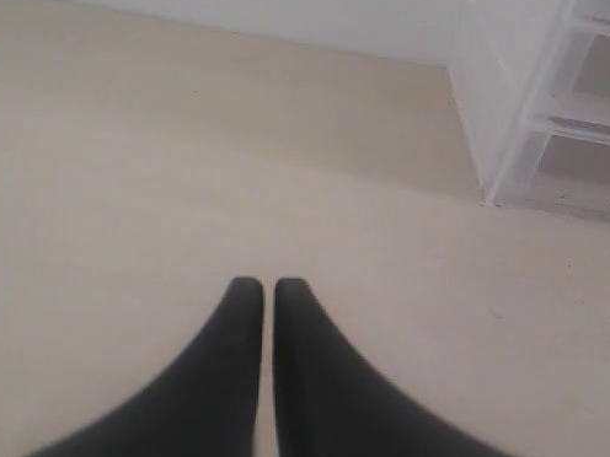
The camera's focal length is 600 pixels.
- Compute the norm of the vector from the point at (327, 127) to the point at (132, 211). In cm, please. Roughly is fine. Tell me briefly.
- Around 20 centimetres, point to point.
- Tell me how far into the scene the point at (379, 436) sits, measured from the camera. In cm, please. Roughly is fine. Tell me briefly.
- Around 6 centimetres.
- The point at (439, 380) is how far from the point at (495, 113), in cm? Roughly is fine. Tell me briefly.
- 24 centimetres
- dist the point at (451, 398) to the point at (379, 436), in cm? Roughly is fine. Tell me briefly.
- Just about 28 centimetres.
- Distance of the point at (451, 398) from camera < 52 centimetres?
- Yes.
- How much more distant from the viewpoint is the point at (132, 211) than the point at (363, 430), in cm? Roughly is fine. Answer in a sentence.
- The gap is 33 centimetres.
